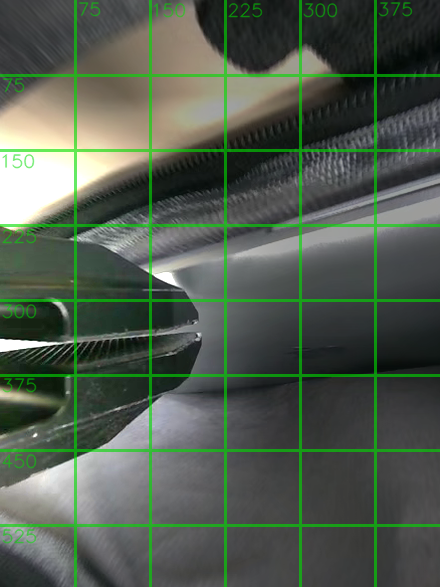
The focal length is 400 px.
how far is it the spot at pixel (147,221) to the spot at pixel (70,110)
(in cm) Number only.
3.1
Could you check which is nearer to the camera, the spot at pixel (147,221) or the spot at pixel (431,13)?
spot at pixel (431,13)
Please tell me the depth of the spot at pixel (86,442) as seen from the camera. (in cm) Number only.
6.2
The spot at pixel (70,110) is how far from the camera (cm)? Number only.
9.3
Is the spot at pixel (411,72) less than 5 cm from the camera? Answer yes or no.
No.
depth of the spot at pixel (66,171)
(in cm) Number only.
10.6
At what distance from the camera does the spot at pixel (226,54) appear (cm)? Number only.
7.8
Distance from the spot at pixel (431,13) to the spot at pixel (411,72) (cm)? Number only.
0.9
